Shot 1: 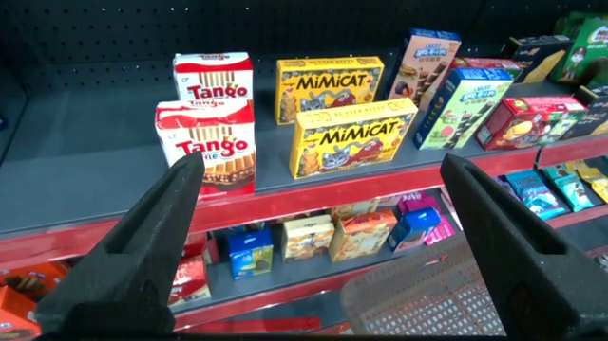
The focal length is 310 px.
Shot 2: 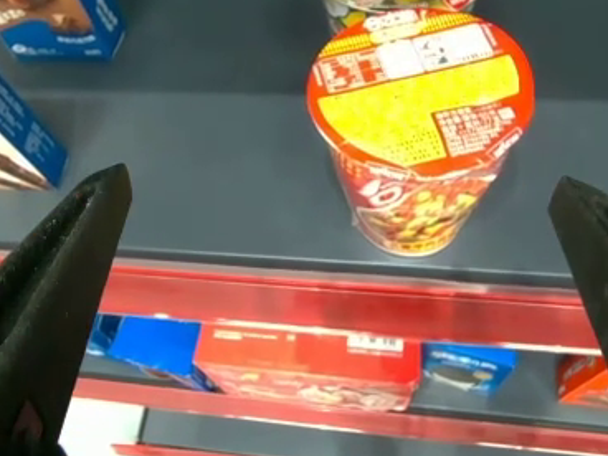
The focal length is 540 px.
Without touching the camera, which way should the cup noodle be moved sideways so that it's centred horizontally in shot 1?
Right.
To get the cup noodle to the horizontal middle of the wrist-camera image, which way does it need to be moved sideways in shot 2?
Left.
